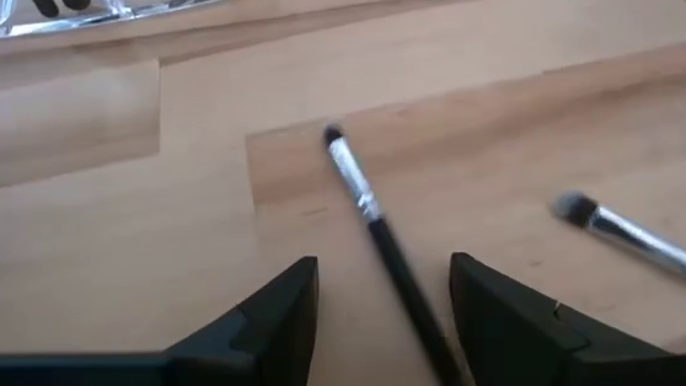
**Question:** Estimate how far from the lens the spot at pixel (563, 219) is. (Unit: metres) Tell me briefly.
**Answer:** The estimated depth of the spot at pixel (563, 219) from the camera is 0.107 metres.

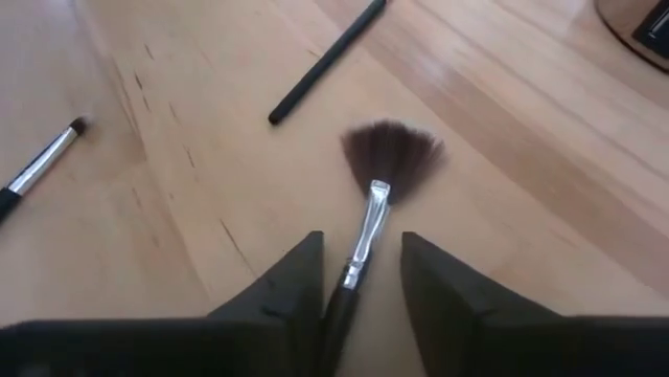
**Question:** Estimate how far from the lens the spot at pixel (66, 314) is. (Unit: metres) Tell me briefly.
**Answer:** The estimated depth of the spot at pixel (66, 314) from the camera is 0.079 metres.

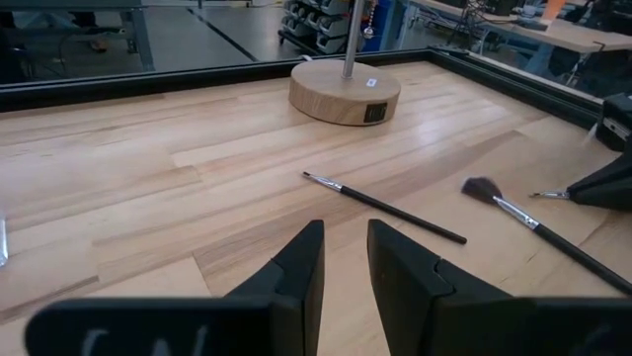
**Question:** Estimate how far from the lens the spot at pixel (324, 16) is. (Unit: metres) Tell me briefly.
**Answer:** The estimated depth of the spot at pixel (324, 16) from the camera is 2.861 metres.

